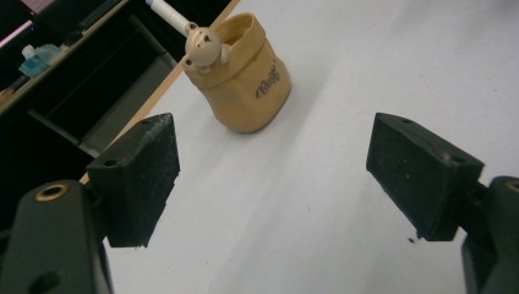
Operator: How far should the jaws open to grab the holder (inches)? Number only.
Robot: 2.9
